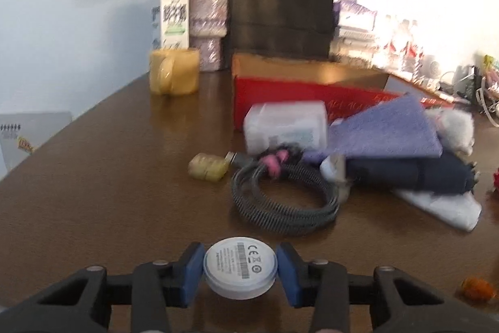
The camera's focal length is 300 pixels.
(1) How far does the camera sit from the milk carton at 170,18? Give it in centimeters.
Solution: Roughly 62.9 centimeters.
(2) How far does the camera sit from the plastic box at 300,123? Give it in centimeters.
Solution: Roughly 29.5 centimeters.
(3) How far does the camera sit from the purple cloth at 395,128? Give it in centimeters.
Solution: Roughly 28.3 centimeters.
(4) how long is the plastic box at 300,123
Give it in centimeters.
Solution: Roughly 8.4 centimeters.
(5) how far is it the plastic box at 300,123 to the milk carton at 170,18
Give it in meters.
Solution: Roughly 0.511 meters.
